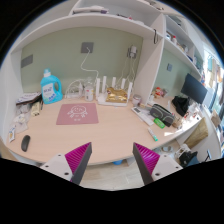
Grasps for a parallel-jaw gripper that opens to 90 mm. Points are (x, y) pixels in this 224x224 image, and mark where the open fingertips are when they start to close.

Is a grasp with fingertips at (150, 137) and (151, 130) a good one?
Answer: Yes

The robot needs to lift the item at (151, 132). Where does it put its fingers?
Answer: [[148, 136], [155, 134]]

